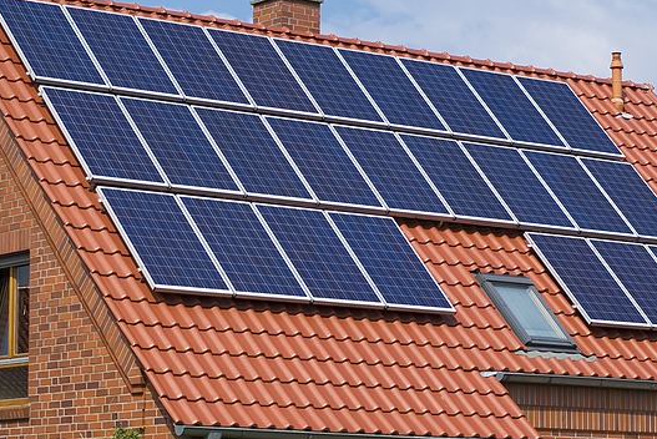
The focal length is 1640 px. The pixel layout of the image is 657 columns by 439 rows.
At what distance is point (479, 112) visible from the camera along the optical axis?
21841 millimetres

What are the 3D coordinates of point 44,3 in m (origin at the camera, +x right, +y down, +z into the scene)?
(-3.46, -2.63, 19.83)

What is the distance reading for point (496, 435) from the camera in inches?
670

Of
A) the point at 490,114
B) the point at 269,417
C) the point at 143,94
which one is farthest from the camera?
the point at 490,114

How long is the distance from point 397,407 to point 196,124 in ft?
13.6

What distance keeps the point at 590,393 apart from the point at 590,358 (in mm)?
399

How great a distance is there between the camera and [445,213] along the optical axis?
19.5 m

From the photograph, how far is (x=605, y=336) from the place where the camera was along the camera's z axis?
19.4 metres

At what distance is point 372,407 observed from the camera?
16.4 m

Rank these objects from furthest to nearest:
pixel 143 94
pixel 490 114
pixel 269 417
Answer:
pixel 490 114 → pixel 143 94 → pixel 269 417

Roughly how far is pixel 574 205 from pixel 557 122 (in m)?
2.19

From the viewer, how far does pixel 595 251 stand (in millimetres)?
20257

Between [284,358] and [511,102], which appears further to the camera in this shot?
[511,102]

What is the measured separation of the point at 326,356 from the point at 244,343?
3.02 feet

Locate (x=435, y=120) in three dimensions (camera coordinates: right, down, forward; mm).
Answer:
(1382, -1278, 21111)

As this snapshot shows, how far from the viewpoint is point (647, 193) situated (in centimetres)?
2216

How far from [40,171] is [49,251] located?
851mm

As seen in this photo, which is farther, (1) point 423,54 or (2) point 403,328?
(1) point 423,54

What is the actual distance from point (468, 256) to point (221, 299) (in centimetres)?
391

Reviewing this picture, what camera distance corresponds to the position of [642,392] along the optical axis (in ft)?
63.2

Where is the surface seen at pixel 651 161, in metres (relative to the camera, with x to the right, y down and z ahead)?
(4.62, -0.83, 23.50)

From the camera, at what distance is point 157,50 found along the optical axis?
19633mm
